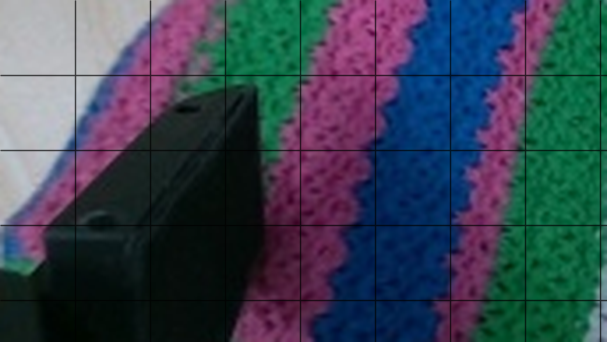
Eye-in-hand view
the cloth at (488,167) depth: 0.106 meters
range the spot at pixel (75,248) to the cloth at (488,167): 0.059 meters
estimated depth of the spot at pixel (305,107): 0.108 meters
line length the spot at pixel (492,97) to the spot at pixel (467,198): 0.016 meters
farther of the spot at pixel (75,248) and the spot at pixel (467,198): The spot at pixel (467,198)
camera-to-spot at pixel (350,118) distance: 0.110 meters
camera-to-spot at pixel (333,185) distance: 0.097 meters
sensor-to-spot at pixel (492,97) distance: 0.108 meters
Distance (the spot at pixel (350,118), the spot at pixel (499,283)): 0.031 meters
